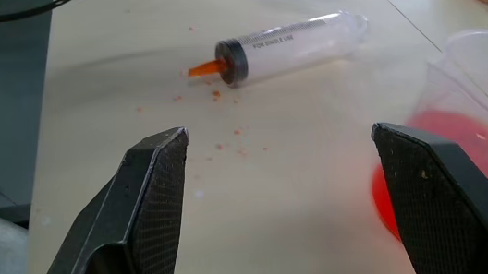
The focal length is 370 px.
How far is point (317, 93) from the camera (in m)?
0.314
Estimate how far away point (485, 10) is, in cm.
49.2
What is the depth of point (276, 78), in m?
0.322
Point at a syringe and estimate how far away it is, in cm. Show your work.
Location: (287, 46)
Edges: (273, 29), (284, 73)
Span in pixels = √((284 - 273)² + (73 - 29)²) = 45 px
Physical span ≈ 3.9 cm
Depth = focal length · physical span / span in pixels = 370 · 3.9 / 45 = 32.1 cm
